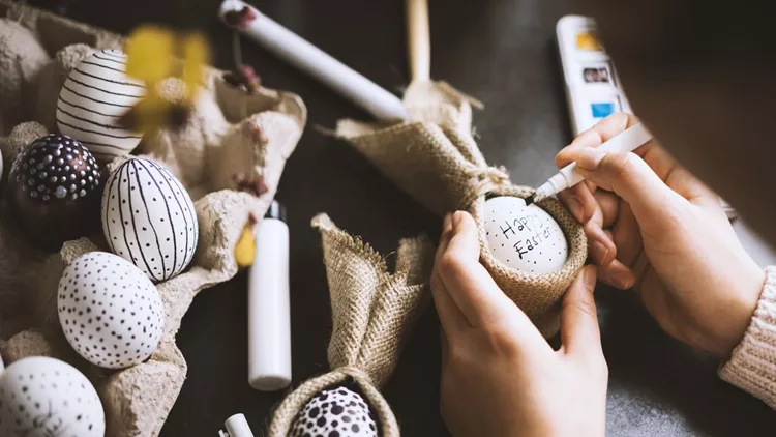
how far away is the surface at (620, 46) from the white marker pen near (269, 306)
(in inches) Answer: My estimate is 9.1 inches.
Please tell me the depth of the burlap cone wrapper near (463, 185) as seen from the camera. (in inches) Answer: It's roughly 18.0 inches from the lens.
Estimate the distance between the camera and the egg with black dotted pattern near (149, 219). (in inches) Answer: Depth: 16.5 inches.
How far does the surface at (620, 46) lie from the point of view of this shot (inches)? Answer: It's about 11.5 inches away.
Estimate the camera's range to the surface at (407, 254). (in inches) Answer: About 18.3 inches.
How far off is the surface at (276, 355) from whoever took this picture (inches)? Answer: 17.5 inches or so.
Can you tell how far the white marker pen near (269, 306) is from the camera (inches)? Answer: About 18.0 inches from the camera.
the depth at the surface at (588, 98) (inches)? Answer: That's 20.9 inches.
